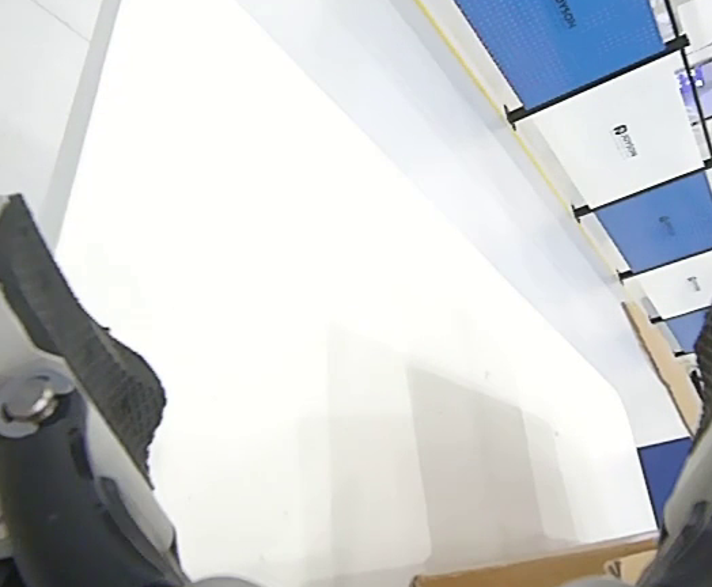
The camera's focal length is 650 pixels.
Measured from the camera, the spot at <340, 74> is 2.06 m away.
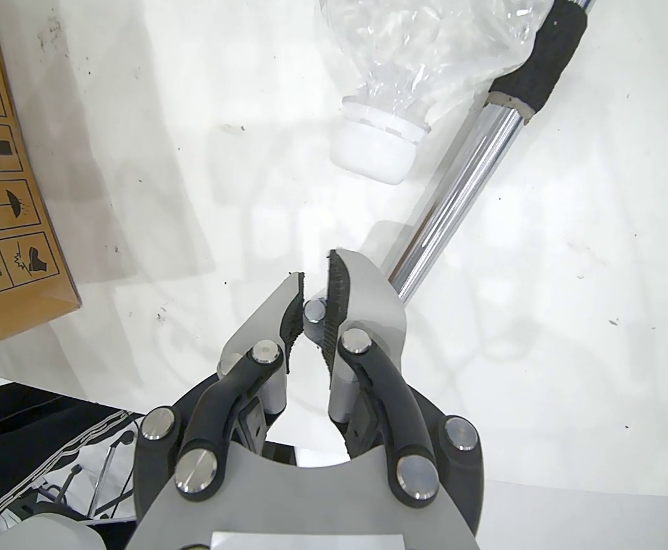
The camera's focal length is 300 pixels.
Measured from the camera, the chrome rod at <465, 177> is 0.12 m away.
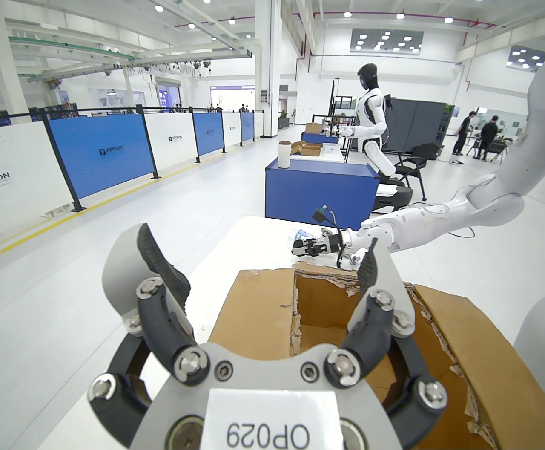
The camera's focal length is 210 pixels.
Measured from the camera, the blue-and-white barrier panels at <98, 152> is 2.49 m away.
